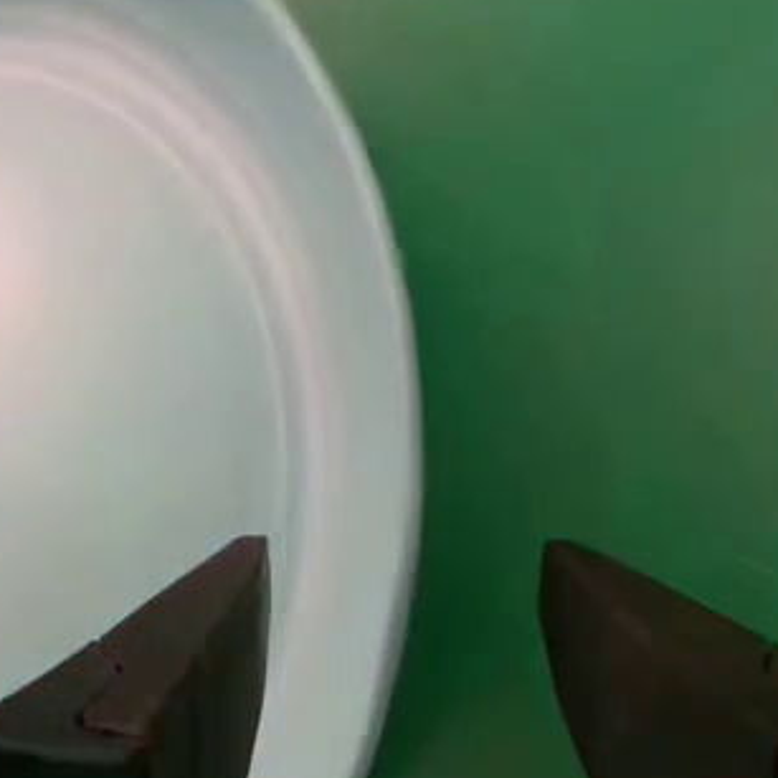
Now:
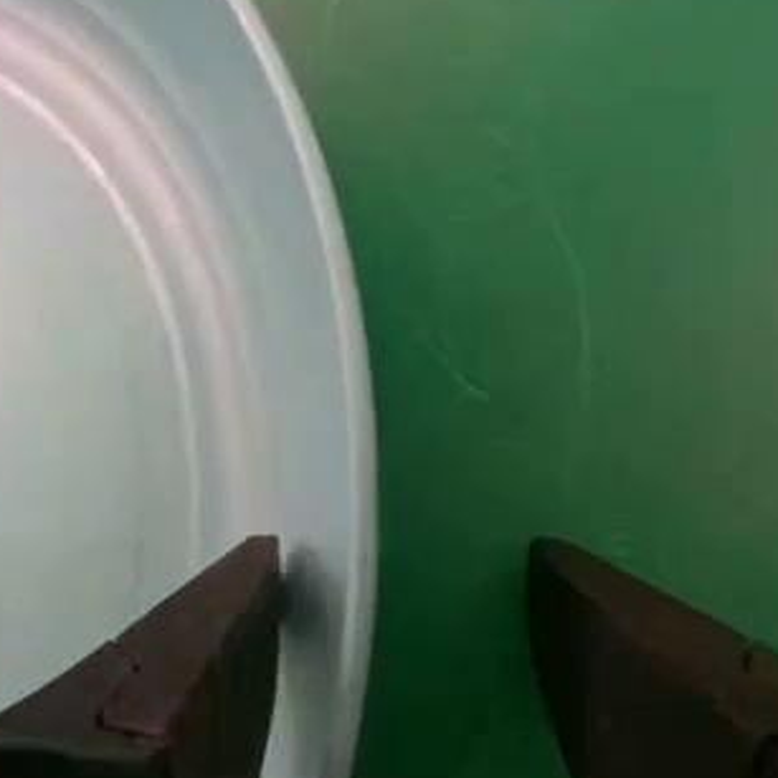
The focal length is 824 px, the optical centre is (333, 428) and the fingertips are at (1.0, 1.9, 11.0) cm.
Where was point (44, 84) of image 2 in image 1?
[132, 99]
